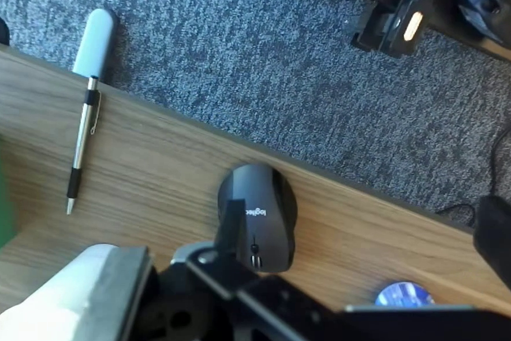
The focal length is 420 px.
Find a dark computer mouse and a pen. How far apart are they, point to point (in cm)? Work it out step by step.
Dark computer mouse: pixel (254, 184), depth ~ 34.4 cm
Pen: pixel (90, 106), depth ~ 34.6 cm
Difference across the image ~ 14.8 cm
Depth difference = 34.6 - 34.4 = 0.2 cm
Straight-line distance = sqrt(difference across the image**2 + depth difference**2) = sqrt(14.8**2 + 0.2**2) = 14.8 cm
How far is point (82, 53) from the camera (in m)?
0.987
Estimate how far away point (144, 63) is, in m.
1.045
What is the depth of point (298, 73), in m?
1.054
